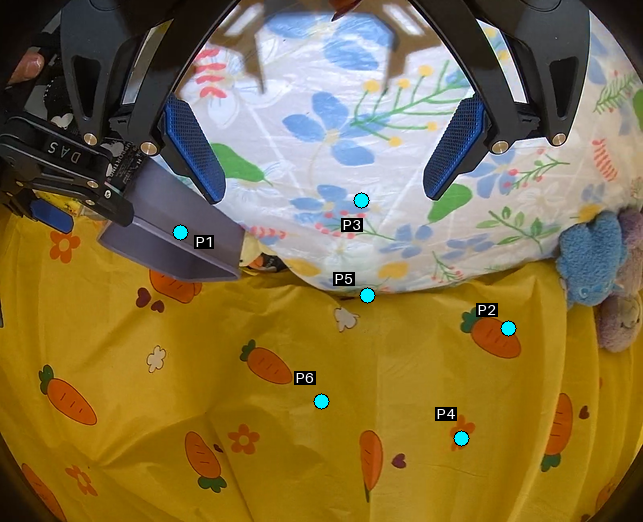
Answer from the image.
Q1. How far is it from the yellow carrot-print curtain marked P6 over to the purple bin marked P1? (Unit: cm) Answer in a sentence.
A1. The 3D distance between the yellow carrot-print curtain marked P6 and the purple bin marked P1 comes to 47.9 cm.

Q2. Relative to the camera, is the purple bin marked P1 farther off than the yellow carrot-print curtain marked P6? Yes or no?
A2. no

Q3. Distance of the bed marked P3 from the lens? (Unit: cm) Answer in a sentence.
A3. The camera depth at the bed marked P3 is 32.1 cm.

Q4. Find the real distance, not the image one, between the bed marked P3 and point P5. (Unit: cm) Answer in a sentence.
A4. Point P5 lies at a distance from the bed marked P3 of about 30.5 cm.

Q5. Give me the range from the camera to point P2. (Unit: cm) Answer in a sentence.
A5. In this image, the depth of point P2 is roughly 42.3 cm.

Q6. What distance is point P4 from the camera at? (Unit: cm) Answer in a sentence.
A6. The camera sees point P4 at a depth of 36.8 cm.

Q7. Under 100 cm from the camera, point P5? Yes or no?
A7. yes

